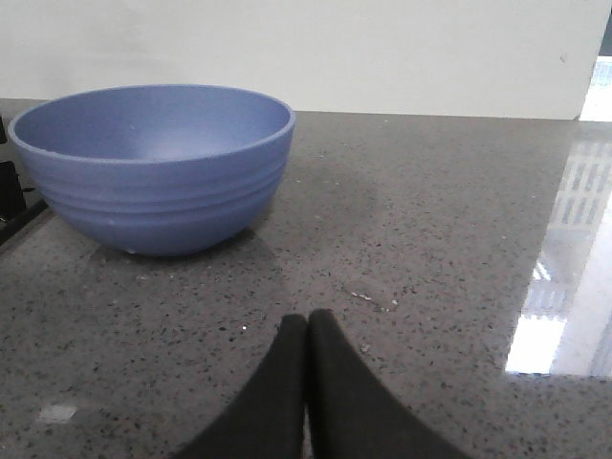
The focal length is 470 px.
Need depth of the surface at (369,269) from the camera. A rough figure will do.
=> 26 centimeters
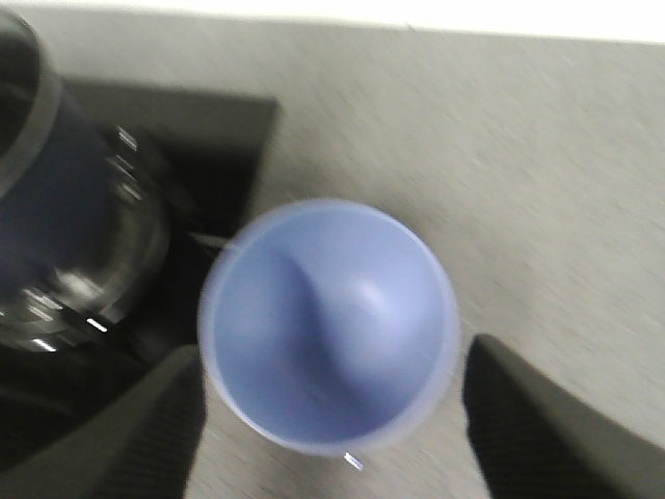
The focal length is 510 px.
Need depth of the surface at (512,427) from the camera. A rough figure will do.
=> 9 centimeters
